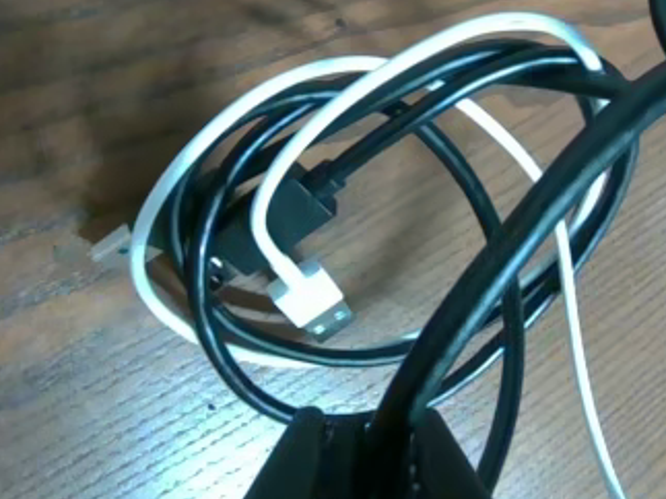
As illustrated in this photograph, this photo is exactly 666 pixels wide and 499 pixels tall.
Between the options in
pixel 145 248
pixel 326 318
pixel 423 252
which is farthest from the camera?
pixel 423 252

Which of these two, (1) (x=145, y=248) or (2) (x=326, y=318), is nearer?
(1) (x=145, y=248)

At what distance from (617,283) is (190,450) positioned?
15.4 cm

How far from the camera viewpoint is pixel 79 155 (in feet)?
0.53

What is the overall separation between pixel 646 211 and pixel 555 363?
6.7 cm

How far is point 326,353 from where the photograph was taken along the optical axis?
0.18 m

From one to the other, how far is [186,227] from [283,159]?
0.097 feet

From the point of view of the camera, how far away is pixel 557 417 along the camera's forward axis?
0.23 metres

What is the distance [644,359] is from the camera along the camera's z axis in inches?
9.49

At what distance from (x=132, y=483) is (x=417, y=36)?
144mm

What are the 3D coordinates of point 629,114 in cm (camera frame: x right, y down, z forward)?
(4.0, -1.8, 8.6)

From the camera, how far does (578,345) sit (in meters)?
0.22

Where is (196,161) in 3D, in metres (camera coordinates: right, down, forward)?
(-0.030, -0.019, 0.148)

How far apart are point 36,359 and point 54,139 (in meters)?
0.05

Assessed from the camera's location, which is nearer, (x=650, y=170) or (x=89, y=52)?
(x=89, y=52)

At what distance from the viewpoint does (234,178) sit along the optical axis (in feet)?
0.48

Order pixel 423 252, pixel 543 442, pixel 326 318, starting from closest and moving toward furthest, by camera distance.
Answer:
pixel 326 318 → pixel 423 252 → pixel 543 442

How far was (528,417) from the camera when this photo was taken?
0.722 ft

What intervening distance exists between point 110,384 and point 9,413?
0.072 feet

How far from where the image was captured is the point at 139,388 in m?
0.17

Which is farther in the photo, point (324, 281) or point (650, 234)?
point (650, 234)

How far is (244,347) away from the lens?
17.0 centimetres

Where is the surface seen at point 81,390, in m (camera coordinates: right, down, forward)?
(-0.059, 0.033, 0.165)
